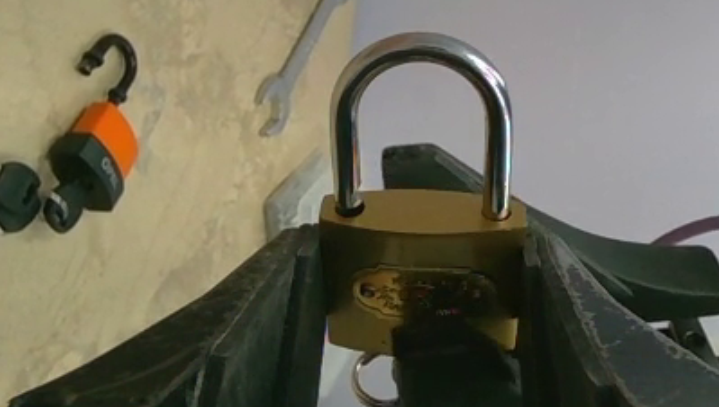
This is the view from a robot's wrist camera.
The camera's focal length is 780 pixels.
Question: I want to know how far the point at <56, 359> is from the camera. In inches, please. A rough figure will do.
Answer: The depth of the point at <56, 359> is 18 inches.

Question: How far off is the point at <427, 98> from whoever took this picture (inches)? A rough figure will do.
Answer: The point at <427, 98> sits 33 inches from the camera.

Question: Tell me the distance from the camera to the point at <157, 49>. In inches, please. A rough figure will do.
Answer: Looking through the camera, the point at <157, 49> is about 19 inches away.

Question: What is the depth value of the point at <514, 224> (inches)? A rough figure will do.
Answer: From the lens, the point at <514, 224> is about 5 inches away.

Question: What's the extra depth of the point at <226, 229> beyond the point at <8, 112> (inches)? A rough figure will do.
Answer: The point at <226, 229> is more remote from the camera than the point at <8, 112> by 9 inches.

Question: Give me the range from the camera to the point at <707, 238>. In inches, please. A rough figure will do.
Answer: Measured from the camera, the point at <707, 238> is 29 inches away.

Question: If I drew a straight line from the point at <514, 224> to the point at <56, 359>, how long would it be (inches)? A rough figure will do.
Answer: A straight line from the point at <514, 224> to the point at <56, 359> would be 15 inches long.

